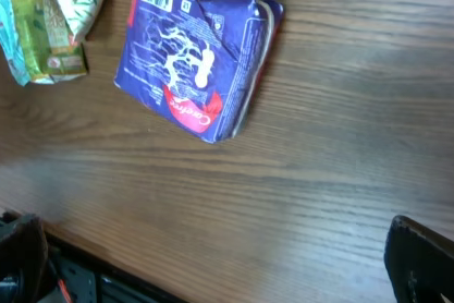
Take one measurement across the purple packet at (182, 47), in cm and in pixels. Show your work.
True span ≈ 12.3 cm
Edges: (127, 25), (257, 77)
Apparent span = sqrt((257 - 127)^2 + (77 - 25)^2) = 140 px
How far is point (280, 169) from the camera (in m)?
0.329
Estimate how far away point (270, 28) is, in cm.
27.7
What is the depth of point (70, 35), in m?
0.418
